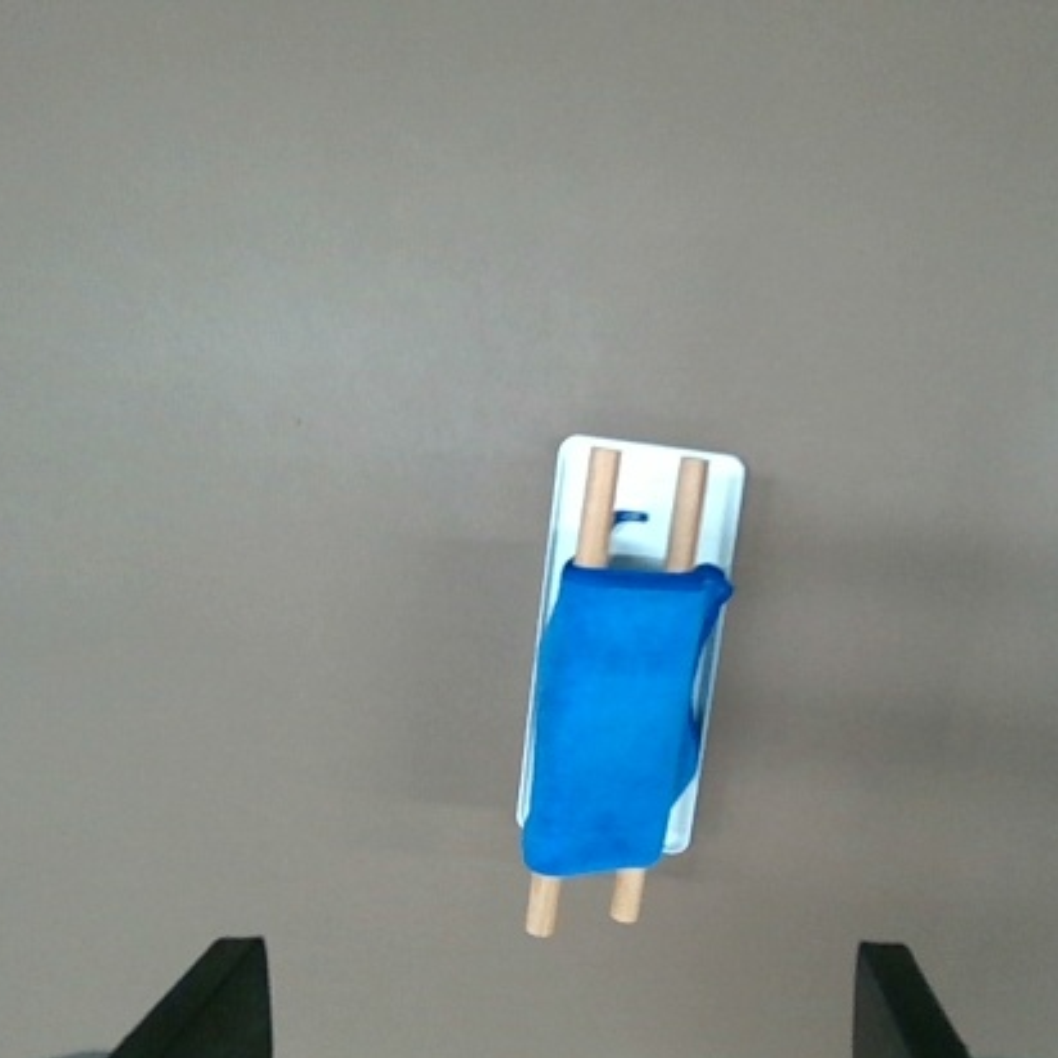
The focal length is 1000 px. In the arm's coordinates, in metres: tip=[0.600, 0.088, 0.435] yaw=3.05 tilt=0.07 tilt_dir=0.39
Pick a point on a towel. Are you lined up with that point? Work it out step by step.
Towel: at (617, 720)
Spot straight below the gripper: (643, 678)
Gap right in the picture ≈ -0.012 m
Gap up in the picture ≈ -0.020 m
Picture right, in the arm's axes = (cos(yaw), sin(yaw)) = (cos(3.05), sin(3.05)) = (-0.996, 0.091)
Picture up, in the arm's axes = (-sin(yaw), cos(yaw)) = (-0.091, -0.996)
Move = gap right × picture right + gap up × picture up = -0.012 × (-0.996, 0.091) + (-0.020) × (-0.091, -0.996) = (0.014, 0.019) m
New position = tip + move = (0.600, 0.088) + (0.014, 0.019) = (0.614, 0.107) m
Length of the move = √(0.014² + 0.019²) = 0.024 m
Lined up (within 0.02 m)? 0.024 ≥ 0.02, so no
